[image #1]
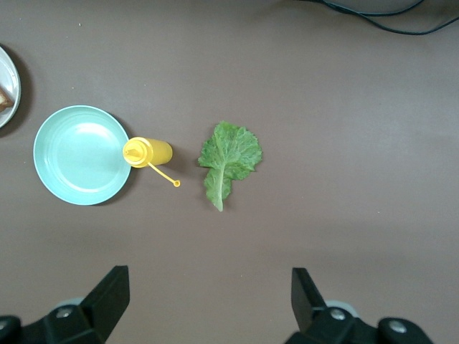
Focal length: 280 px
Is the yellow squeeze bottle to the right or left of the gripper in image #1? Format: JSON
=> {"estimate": "left"}
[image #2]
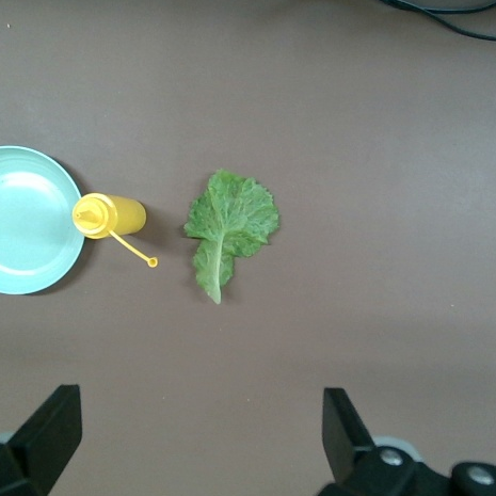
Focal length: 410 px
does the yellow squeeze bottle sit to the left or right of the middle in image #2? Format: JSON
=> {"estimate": "left"}
